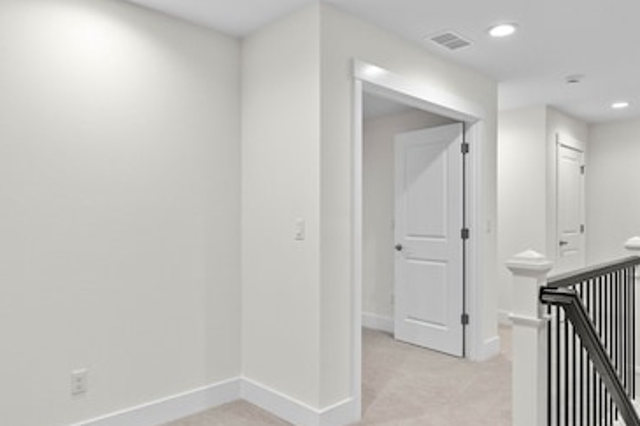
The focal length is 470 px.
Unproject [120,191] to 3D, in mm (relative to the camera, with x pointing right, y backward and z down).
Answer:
(-1160, -2721, -121)

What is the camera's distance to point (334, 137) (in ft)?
9.36

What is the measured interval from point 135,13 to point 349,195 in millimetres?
1674

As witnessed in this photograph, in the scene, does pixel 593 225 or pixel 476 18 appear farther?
pixel 593 225

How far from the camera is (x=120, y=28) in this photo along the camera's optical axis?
8.92 ft

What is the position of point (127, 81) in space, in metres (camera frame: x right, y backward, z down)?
(-1.13, -2.75, -0.77)

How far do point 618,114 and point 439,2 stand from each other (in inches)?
166

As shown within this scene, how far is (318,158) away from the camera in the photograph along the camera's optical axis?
2.77m

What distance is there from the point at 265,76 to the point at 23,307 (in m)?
1.94

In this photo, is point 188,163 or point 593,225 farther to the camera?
point 593,225

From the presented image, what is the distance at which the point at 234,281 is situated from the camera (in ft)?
10.6

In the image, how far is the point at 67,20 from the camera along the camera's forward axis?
2532 mm

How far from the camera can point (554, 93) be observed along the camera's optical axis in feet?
15.8

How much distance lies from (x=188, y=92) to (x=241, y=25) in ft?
1.85

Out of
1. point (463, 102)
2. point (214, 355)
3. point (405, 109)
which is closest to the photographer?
point (214, 355)

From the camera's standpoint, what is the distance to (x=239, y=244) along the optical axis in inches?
129

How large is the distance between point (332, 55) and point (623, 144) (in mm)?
4993

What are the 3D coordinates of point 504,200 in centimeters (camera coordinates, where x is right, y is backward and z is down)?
(218, -557, -14)

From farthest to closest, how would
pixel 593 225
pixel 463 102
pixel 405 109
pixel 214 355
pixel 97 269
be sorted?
pixel 593 225 > pixel 405 109 > pixel 463 102 > pixel 214 355 > pixel 97 269

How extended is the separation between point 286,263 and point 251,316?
0.52 m

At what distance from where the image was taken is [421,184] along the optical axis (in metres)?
4.46

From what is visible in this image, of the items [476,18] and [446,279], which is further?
[446,279]

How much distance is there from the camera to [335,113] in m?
2.86
